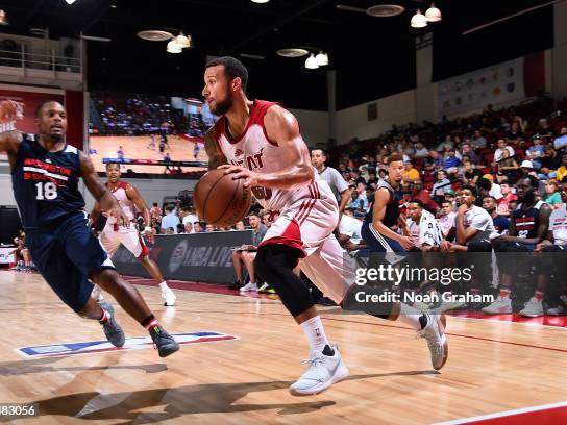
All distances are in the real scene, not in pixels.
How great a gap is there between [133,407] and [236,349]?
1688 millimetres

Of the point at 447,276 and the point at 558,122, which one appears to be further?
the point at 558,122

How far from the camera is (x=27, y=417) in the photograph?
8.98 ft

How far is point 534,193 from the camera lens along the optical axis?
737 cm

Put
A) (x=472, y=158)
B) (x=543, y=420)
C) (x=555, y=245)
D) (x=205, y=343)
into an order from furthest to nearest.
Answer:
1. (x=472, y=158)
2. (x=555, y=245)
3. (x=205, y=343)
4. (x=543, y=420)

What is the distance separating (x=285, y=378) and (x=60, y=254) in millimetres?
1527

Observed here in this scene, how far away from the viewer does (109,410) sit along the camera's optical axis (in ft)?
9.35

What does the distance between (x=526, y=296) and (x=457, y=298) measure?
920mm

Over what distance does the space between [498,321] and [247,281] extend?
523cm

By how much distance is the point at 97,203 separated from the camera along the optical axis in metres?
4.15

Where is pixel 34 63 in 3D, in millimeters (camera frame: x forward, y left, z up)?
(20325, 8218, 4945)

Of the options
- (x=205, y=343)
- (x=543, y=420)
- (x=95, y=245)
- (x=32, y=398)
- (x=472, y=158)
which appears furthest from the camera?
(x=472, y=158)

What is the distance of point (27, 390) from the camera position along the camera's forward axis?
3270 mm

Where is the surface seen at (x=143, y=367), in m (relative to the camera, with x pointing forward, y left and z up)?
(3.88, 0.88, -0.98)

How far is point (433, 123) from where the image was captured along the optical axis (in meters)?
20.1

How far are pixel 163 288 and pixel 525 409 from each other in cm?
575

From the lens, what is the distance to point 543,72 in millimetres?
17116

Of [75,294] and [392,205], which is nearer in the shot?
[75,294]

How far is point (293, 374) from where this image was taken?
3642mm

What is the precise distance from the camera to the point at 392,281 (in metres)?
7.37

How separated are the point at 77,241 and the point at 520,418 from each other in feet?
8.36

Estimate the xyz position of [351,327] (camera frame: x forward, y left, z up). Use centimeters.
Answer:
(574, -64, -108)

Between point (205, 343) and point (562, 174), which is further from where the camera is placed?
point (562, 174)
